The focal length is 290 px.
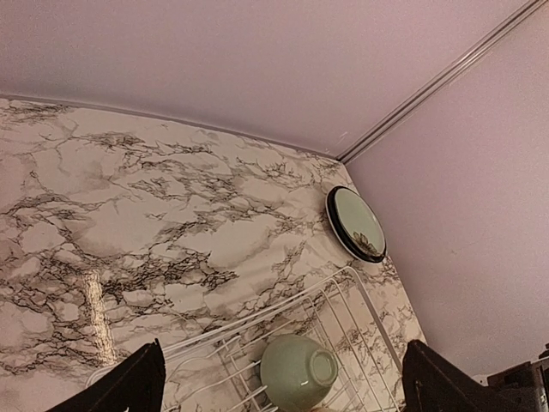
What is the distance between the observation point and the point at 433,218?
771 millimetres

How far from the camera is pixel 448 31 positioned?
0.560m

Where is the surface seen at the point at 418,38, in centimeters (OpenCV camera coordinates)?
(33.7, -42.3, 56.5)

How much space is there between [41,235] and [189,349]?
235mm

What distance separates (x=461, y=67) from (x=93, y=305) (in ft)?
3.325

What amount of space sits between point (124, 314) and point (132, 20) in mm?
413

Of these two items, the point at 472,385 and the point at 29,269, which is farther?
the point at 29,269

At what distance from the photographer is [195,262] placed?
0.404 metres

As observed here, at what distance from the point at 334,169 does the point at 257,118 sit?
1.085 feet

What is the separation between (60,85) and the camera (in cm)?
35.8

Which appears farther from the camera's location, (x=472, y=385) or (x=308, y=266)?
(x=308, y=266)

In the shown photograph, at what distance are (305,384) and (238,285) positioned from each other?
0.595 feet

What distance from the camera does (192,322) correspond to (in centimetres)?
35.1

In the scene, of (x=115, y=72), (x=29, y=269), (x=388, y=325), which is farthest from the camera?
(x=388, y=325)

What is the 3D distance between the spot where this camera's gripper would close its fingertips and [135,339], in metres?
0.279

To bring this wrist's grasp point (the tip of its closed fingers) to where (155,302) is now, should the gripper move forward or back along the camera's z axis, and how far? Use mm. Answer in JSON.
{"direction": "forward", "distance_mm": 240}

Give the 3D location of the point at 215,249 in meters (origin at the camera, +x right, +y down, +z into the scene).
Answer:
(-0.100, 0.058, 0.440)

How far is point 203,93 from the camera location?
0.525 m

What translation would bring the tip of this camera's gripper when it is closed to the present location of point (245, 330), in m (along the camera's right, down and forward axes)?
(-0.051, 0.119, 0.304)

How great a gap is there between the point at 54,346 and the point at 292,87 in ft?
2.066

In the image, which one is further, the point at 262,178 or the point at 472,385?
the point at 262,178

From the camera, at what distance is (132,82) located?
1.416 feet

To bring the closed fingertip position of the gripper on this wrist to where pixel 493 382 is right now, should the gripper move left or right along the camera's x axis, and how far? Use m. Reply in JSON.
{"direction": "right", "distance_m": 0.241}

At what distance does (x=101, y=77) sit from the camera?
39.1 centimetres

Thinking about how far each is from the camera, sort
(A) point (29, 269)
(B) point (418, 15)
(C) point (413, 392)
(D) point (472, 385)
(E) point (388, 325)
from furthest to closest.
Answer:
(E) point (388, 325) → (B) point (418, 15) → (A) point (29, 269) → (C) point (413, 392) → (D) point (472, 385)

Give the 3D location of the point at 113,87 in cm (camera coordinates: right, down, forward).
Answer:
(-29.3, -21.8, 42.0)

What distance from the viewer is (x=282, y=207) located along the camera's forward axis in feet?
1.998
